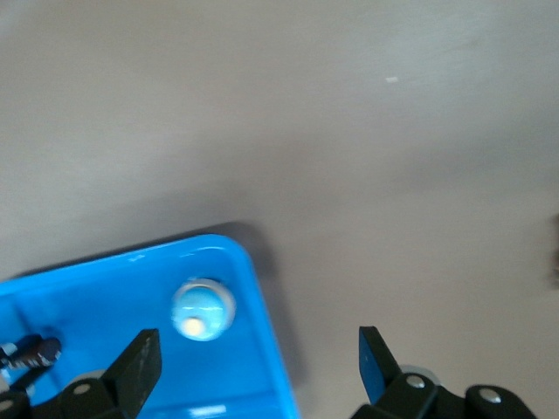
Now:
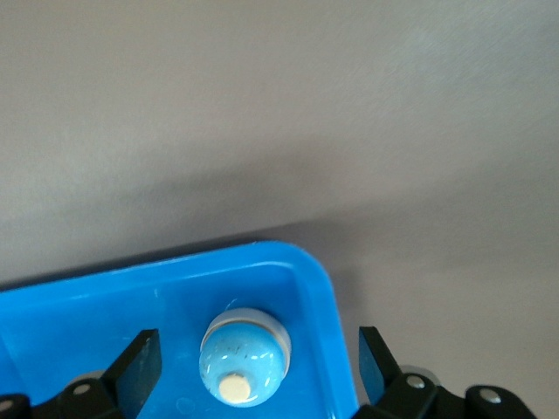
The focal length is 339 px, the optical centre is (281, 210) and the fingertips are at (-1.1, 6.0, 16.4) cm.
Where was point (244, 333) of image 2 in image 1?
[200, 294]
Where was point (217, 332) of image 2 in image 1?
[184, 293]
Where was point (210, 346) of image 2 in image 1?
[179, 302]
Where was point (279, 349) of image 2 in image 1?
[224, 304]
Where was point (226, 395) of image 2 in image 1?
[188, 332]
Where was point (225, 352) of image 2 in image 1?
[188, 305]
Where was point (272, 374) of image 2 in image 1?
[219, 319]
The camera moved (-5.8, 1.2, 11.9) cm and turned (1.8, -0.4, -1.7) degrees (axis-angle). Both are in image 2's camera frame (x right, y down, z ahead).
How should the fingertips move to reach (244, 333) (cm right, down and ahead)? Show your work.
Same point in image 1: (200, 294)
Lens distortion: small
With the camera's turn undone = (200, 294) rotated by (-1.8, 0.4, 1.7) degrees = (199, 303)
Shift in x = 199 − 244 = -45 px
Pixels from centre = 199 − 281 = -82 px
Depth = (focal length × move right − pixels from centre × move ahead) ÷ shift = (339 × (-5.8) − (-82) × 11.9) ÷ (-45) = (-1966.2 − (-975.8)) ÷ (-45) = -990.4 ÷ (-45) = 22.0 cm
Right of the camera = (x − centre x) × depth ÷ focal length = (244 − 281) × 22.0 ÷ 339 = -2.4 cm
Down from the camera = (y − centre y) × depth ÷ focal length = (333 − 210) × 22.0 ÷ 339 = 8.0 cm
Offset = (right, down, depth) − fingertips = (-2.4, 8.0, 22.0) − (-1.1, 6.0, 16.4) = (-1.3, 2.0, 5.6) cm
Between the fingers? no
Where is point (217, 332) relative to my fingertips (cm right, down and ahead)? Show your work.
Same point in image 1: (184, 293)
Lens distortion: small
With the camera's turn undone = (184, 293) rotated by (-1.8, 0.4, 1.7) degrees = (183, 301)
Shift in x = 183 − 217 = -34 px
Pixels from centre = 183 − 281 = -98 px
Depth = (focal length × move right − pixels from centre × move ahead) ÷ shift = (339 × (-5.8) − (-98) × 11.9) ÷ (-34) = (-1966.2 − (-1166.2)) ÷ (-34) = -800 ÷ (-34) = 23.5 cm
Right of the camera = (x − centre x) × depth ÷ focal length = (217 − 281) × 23.5 ÷ 339 = -4.4 cm
Down from the camera = (y − centre y) × depth ÷ focal length = (332 − 210) × 23.5 ÷ 339 = 8.5 cm
Offset = (right, down, depth) − fingertips = (-4.4, 8.5, 23.5) − (-1.1, 6.0, 16.4) = (-3.3, 2.5, 7.1) cm
Between the fingers? no
